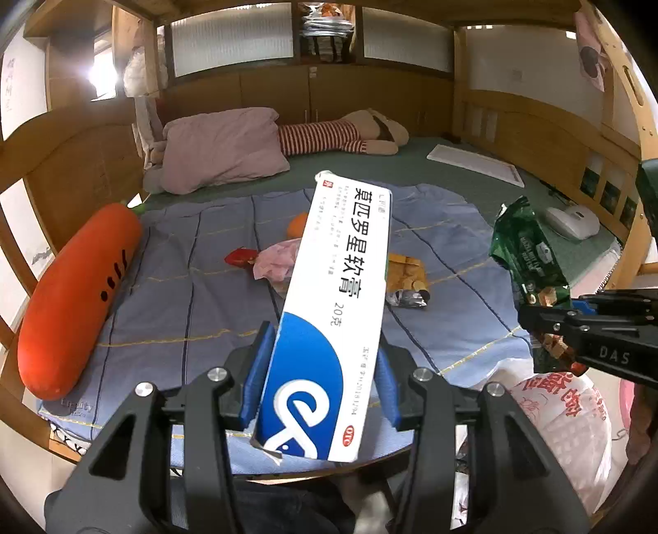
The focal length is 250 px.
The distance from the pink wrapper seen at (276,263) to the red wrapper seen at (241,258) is eight centimetres.
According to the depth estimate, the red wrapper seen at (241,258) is forty-three centimetres from the camera.
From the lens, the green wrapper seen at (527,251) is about twelve centimetres away.
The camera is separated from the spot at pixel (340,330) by ten centimetres.
